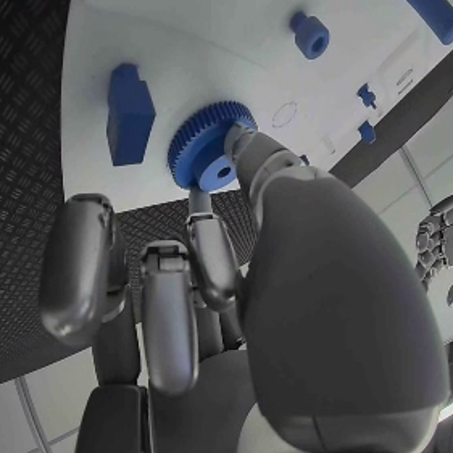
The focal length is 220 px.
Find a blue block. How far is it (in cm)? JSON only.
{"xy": [129, 112], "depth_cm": 6.0}
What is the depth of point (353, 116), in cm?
25.4
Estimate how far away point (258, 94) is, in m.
0.129
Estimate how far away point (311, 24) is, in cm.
7.4
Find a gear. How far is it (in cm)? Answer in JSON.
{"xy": [208, 145], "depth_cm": 12.2}
